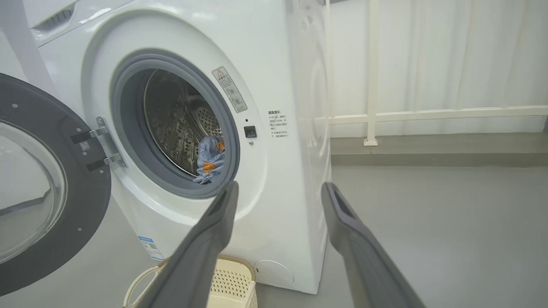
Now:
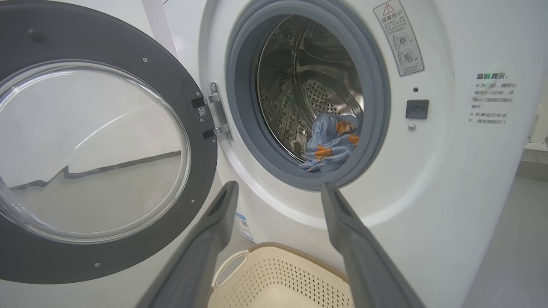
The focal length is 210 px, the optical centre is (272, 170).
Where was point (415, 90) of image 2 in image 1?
[246, 120]
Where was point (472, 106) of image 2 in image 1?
[271, 128]
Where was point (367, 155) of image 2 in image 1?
[232, 163]
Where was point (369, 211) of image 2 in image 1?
[245, 204]
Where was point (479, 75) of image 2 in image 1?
[269, 111]
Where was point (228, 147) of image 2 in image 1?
[123, 173]
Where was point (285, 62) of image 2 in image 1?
[174, 93]
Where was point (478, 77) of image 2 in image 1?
[269, 113]
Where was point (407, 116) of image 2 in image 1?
[246, 136]
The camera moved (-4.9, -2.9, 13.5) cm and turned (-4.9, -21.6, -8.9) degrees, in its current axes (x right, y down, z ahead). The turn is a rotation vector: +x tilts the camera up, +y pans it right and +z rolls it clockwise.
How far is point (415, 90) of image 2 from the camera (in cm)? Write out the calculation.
In image 1: (246, 120)
Lens distortion: small
With the camera's turn undone = (246, 120) rotated by (4.9, 21.6, 8.9) degrees = (337, 101)
Parallax in x = 337 - 415 = -78 px
Pixels from centre = 337 - 272 = 65 px
Depth = (focal length × move right - pixels from centre × move ahead) / parallax = (210 × (-4.9) - 65 × 13.5) / (-78) = (-1029 - 877.5) / (-78) = -1906.5 / (-78) = 24.4 cm
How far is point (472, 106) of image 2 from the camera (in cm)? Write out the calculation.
In image 1: (271, 128)
Lens distortion: too large to triangulate
Depth ≈ 19.4 cm
